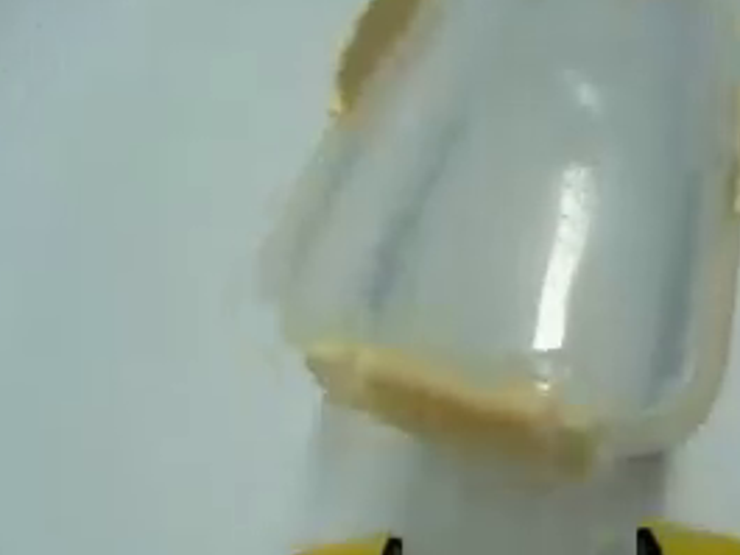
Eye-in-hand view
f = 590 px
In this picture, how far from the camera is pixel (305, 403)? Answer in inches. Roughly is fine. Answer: 8 inches.
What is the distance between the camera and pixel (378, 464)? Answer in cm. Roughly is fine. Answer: 19 centimetres.
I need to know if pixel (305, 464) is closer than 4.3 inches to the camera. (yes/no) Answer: No.
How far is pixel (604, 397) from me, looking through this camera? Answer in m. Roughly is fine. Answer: 0.17 metres.
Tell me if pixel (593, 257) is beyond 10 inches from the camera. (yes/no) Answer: No.
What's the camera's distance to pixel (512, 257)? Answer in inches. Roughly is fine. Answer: 8 inches.
